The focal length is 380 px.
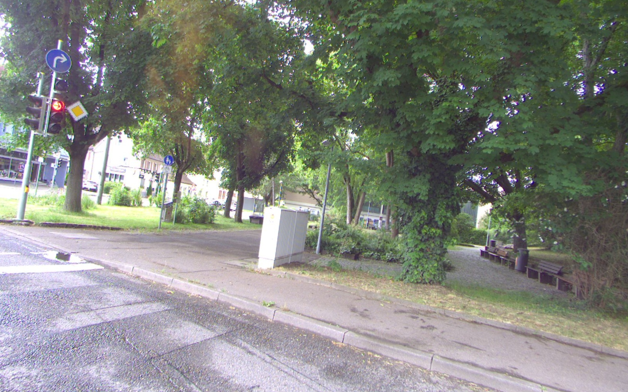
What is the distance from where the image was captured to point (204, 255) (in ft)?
31.6

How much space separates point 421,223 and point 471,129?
218cm

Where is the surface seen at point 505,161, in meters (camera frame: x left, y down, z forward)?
(-3.88, -0.68, 7.96)

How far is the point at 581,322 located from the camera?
276 inches

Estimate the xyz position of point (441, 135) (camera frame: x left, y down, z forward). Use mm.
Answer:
(-2184, -1002, 6710)

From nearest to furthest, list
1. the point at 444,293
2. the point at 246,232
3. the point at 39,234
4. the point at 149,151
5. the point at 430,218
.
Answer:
the point at 444,293 < the point at 430,218 < the point at 39,234 < the point at 246,232 < the point at 149,151

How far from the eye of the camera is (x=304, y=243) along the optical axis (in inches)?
409

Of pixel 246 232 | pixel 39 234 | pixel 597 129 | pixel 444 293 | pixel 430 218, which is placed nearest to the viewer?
pixel 597 129

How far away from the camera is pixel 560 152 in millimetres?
6665

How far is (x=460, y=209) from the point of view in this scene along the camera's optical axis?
29.3ft

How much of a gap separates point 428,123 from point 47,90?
12.4m

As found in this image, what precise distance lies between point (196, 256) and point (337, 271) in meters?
3.49

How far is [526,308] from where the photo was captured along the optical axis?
806cm

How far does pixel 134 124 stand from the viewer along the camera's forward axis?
47.6 ft

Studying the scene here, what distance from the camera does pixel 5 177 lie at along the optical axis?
37470 millimetres

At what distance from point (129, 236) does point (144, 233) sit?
1.65 meters

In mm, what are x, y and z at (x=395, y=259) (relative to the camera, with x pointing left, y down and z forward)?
(-3136, 2378, 15024)

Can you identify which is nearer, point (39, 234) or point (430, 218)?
point (430, 218)

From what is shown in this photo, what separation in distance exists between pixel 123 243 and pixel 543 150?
980 centimetres

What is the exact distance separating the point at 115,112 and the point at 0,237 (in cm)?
716

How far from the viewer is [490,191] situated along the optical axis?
28.1 metres

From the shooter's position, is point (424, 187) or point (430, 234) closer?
point (424, 187)

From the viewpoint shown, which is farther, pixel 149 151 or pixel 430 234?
pixel 149 151
